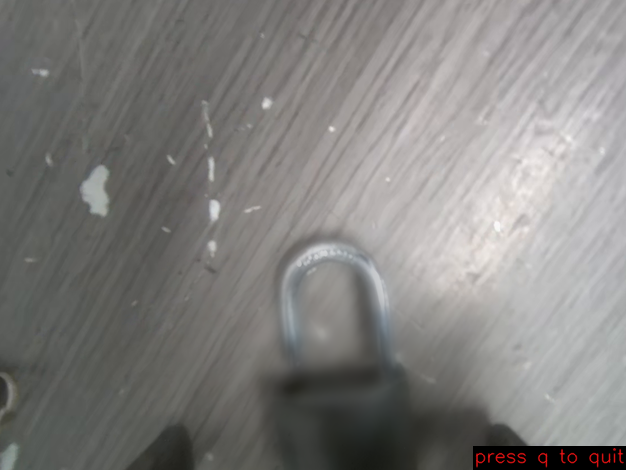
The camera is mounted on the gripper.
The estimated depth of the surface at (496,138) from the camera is 86 mm.
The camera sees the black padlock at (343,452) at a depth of 84 mm.
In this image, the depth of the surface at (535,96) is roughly 84 mm.
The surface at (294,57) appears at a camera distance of 86 mm.
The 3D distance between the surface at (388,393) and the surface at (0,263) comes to 99 mm.
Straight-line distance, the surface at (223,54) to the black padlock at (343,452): 89 mm.
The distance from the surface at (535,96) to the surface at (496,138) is 12 mm.
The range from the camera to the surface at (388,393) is 84 mm.
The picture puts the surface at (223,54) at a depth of 87 mm.
